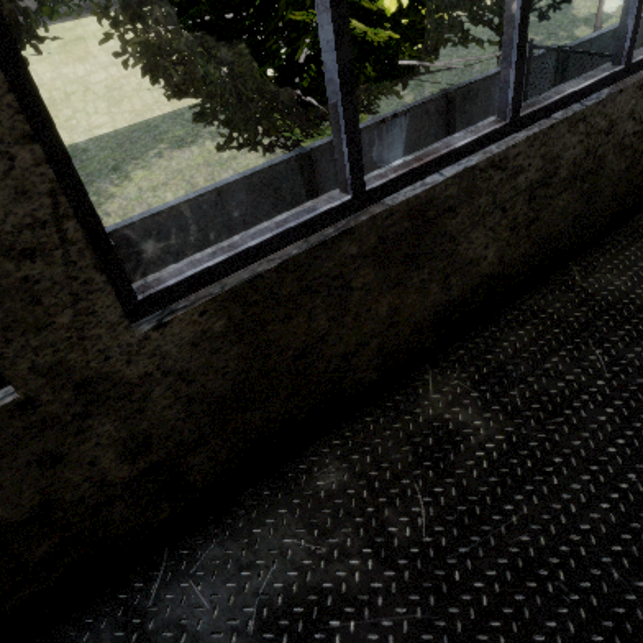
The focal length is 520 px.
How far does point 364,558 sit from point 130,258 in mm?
5517

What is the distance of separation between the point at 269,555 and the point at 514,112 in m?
2.14

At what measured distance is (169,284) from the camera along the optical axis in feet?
5.57

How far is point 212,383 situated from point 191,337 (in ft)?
0.69

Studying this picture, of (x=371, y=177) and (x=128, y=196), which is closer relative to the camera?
(x=371, y=177)

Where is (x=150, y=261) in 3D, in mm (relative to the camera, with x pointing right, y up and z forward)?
(-2068, 683, 6722)

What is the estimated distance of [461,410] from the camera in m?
2.37

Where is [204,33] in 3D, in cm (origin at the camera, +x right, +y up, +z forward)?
(-158, 389, 799)

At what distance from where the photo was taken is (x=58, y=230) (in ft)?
4.54

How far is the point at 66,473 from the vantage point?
1.64 metres

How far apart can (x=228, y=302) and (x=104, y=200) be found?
57.0 ft

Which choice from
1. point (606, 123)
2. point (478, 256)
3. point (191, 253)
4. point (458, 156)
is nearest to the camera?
point (458, 156)

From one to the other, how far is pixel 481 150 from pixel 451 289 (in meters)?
0.61

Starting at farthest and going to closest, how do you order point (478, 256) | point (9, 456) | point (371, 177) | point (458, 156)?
point (478, 256) → point (458, 156) → point (371, 177) → point (9, 456)

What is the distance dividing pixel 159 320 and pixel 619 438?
6.16ft

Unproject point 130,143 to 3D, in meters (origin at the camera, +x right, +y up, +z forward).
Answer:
(-7.22, 6.62, 21.80)

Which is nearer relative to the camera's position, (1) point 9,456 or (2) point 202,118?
(1) point 9,456

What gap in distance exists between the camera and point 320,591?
1783mm

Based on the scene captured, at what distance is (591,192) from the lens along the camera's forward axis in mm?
2995

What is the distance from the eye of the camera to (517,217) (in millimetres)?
2629

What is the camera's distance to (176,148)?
20.6 meters

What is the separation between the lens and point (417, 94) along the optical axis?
71.7 ft

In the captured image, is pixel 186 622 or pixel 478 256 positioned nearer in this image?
pixel 186 622
